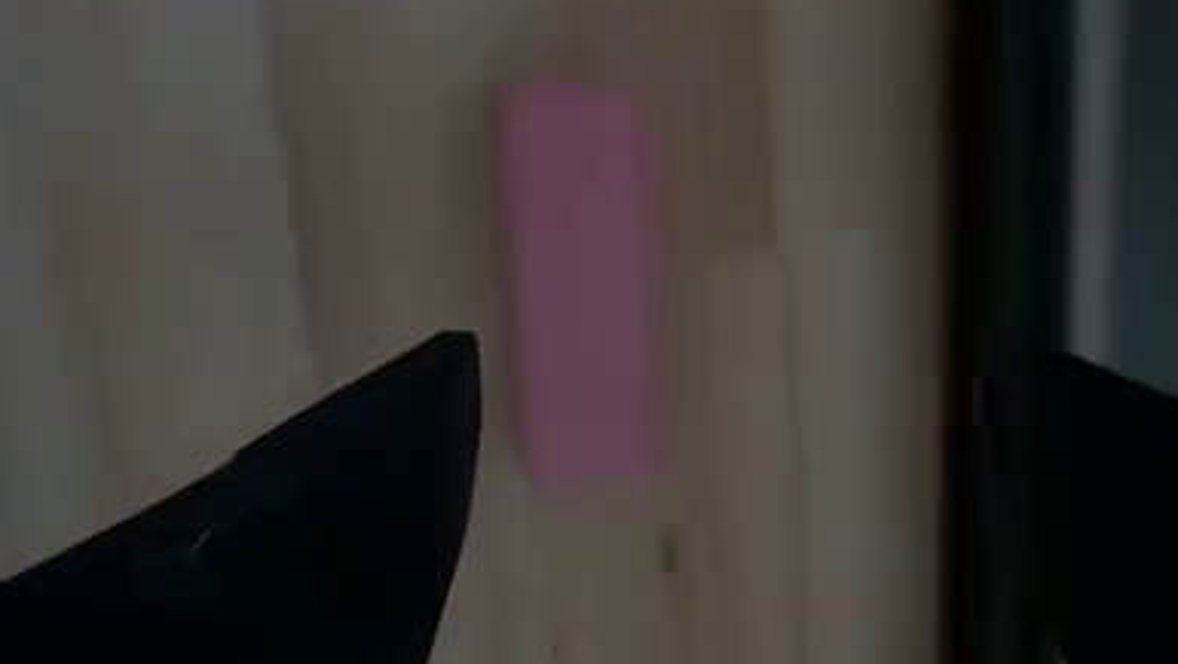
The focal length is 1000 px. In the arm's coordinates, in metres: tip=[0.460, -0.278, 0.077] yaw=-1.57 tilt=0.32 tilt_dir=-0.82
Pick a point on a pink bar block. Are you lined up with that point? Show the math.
Pink bar block: at (576, 273)
Going straight down, the gripper lands at: (611, 251)
Gap right in the picture ~ -0.006 m
Gap up in the picture ~ -0.004 m
Picture right, in the arm's axes = (cos(yaw), sin(yaw)) = (cos(-1.57), sin(-1.57)) = (0.001, -1.000)
Picture up, in the arm's axes = (-sin(yaw), cos(yaw)) = (1.000, 0.001)
Move = gap right * picture right + gap up * picture up = -0.006 * (0.001, -1.000) + (-0.004) * (1.000, 0.001) = (-0.004, 0.006) m
New position = tip + move = (0.460, -0.278) + (-0.004, 0.006) = (0.456, -0.272) m
Length of the move = sqrt((-0.004)**2 + 0.006**2) = 0.007 m
Lined up (within 0.02 m)? 0.007 < 0.02, so yes
